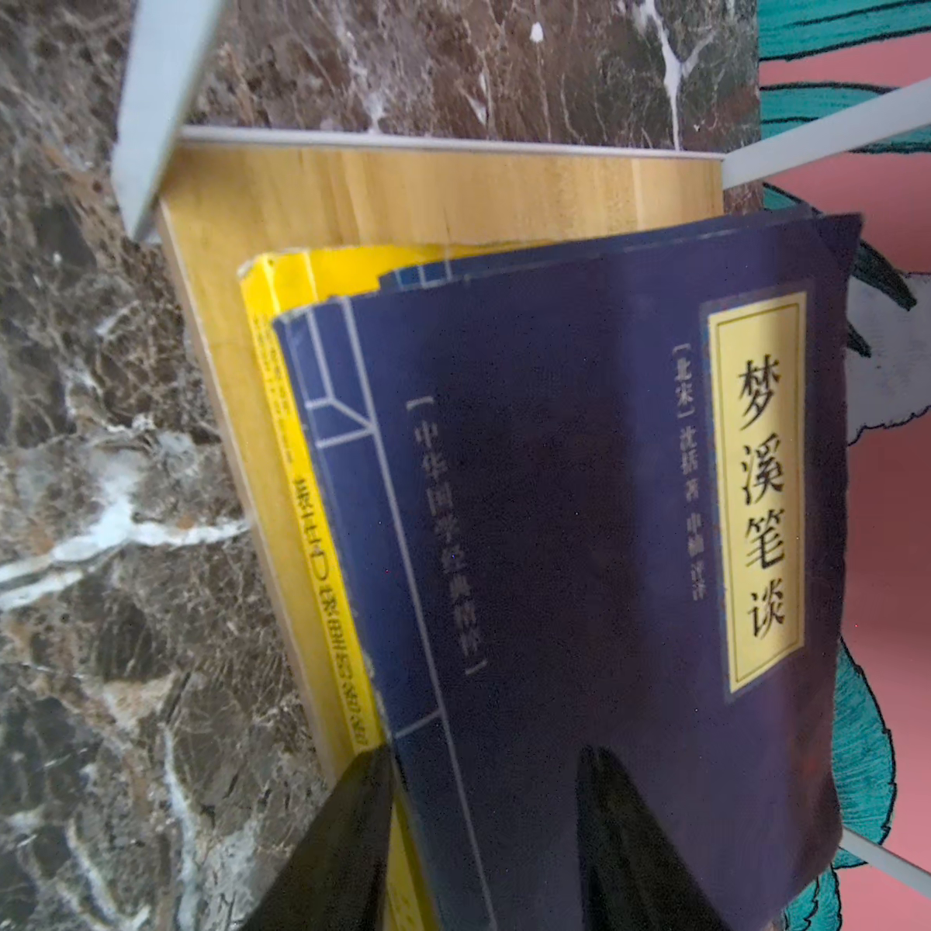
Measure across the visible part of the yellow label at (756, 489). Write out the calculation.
True span ~ 8.9 cm
Opposite edges: (756, 302), (756, 678)
Apparent span = 678 - 302 = 376 px
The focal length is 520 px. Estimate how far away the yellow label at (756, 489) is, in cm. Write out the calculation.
Distance = focal length * true span / apparent span = 520 * 8.9 / 376 = 12.3 cm
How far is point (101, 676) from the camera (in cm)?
12.4
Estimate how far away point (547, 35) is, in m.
0.191
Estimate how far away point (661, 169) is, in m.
0.180
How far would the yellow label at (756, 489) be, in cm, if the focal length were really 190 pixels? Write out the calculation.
Distance = focal length * true span / apparent span = 190 * 8.9 / 376 = 4.5 cm
